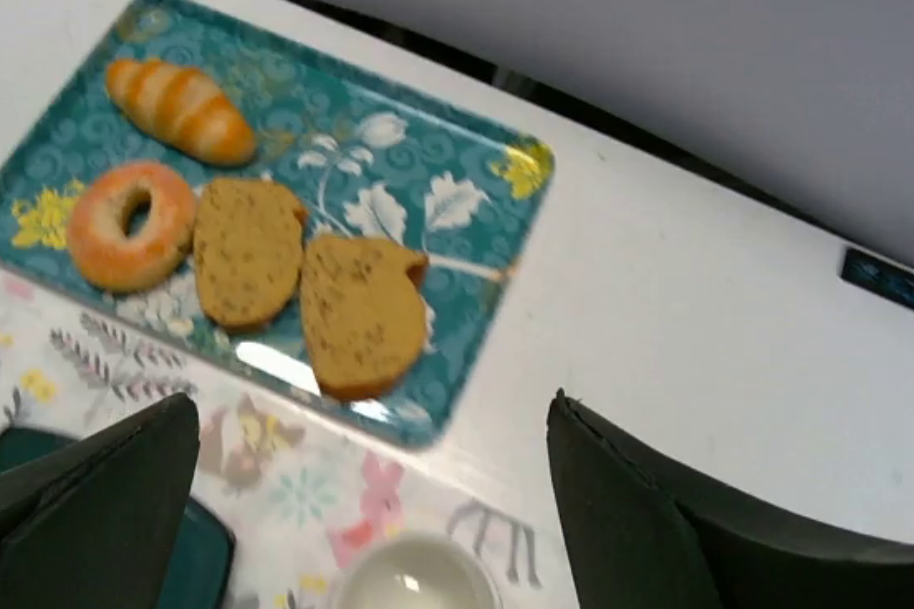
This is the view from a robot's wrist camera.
What distance separates the slice at x=360, y=300 from the camera? 0.444 m.
What depth does the camera see the doughnut at x=118, y=262 at? 0.435 m.
What width must the gripper clear to close on the doughnut at x=118, y=262? 0.096 m.
would the slice at x=360, y=300 be more than 0.039 m across
Return a boolean. True
